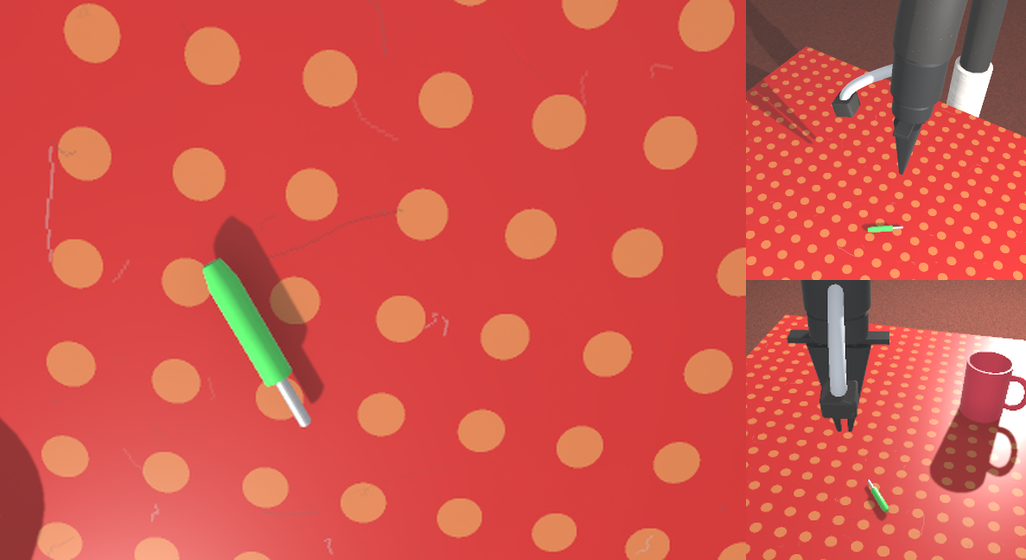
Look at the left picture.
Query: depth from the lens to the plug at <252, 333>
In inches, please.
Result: 8.4 in.
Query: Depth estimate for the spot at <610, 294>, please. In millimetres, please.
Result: 220 mm.
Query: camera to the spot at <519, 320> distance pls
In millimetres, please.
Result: 222 mm.
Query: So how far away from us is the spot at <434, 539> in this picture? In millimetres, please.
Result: 243 mm.
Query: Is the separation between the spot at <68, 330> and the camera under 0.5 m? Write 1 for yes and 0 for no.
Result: 1
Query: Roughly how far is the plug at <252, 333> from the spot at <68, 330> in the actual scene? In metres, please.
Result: 0.059 m.
